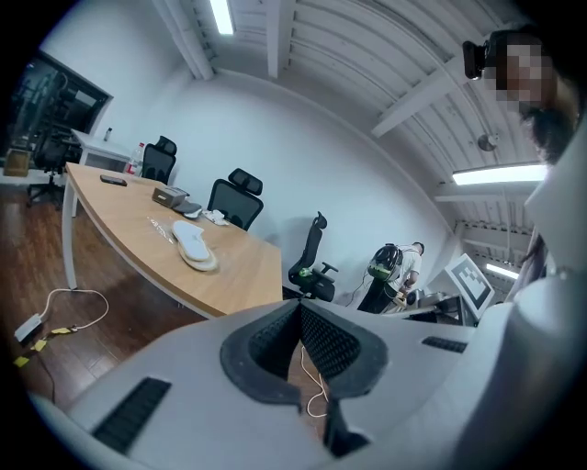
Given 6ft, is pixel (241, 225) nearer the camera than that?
yep

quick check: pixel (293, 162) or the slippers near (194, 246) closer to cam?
the slippers near (194, 246)

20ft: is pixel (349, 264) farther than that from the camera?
nope

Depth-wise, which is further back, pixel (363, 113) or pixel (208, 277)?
pixel (363, 113)

